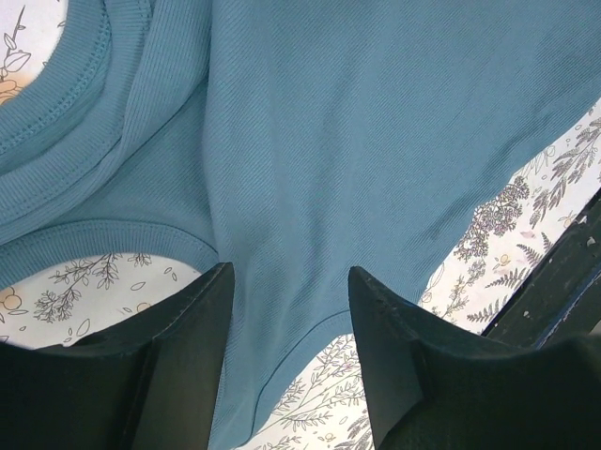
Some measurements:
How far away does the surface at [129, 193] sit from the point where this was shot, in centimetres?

I'd say 18.6 cm.

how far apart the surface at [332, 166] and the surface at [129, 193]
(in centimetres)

Around 11.2 cm, point to point.

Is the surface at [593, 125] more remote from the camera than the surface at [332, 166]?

Yes.

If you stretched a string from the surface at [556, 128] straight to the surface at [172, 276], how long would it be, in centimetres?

Somewhere around 28.0 cm.

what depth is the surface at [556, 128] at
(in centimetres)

Estimated at 26.1 cm.

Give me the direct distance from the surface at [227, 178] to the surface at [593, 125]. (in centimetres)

Straight line: 30.5 cm.

